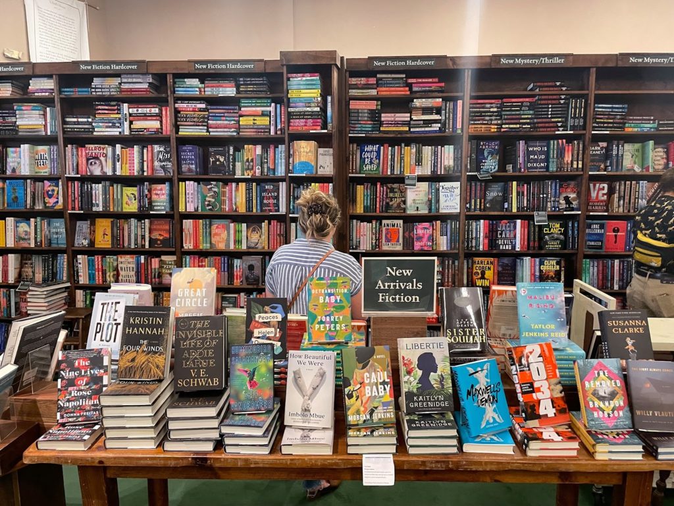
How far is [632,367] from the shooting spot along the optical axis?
1360 mm

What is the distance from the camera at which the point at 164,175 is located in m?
3.74

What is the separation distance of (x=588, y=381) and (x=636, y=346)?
0.26 meters

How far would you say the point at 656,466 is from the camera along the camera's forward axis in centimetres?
128

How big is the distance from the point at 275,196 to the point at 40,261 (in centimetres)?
225

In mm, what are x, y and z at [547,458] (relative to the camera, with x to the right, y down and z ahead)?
(631, 613, 1304)

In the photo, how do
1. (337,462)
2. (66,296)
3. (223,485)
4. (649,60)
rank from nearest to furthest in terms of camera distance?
1. (337,462)
2. (223,485)
3. (649,60)
4. (66,296)

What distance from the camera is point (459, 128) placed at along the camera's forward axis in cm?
360

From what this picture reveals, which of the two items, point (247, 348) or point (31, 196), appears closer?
point (247, 348)

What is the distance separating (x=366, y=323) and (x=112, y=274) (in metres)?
3.07

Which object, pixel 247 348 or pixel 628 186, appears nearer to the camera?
pixel 247 348

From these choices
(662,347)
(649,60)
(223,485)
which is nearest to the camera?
(662,347)

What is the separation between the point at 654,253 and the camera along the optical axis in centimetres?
281

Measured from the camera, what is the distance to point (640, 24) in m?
3.86

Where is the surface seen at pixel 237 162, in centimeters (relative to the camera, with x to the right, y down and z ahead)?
(-85, -78, 376)

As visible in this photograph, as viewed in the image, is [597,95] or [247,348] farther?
[597,95]

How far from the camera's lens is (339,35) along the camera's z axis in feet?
13.4

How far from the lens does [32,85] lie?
375 centimetres

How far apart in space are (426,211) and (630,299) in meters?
1.60

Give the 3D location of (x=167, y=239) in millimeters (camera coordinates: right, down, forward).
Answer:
(-1513, -120, 3891)

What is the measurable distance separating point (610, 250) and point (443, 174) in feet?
5.09

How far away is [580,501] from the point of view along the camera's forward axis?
2223 mm

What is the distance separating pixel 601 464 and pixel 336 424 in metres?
0.81
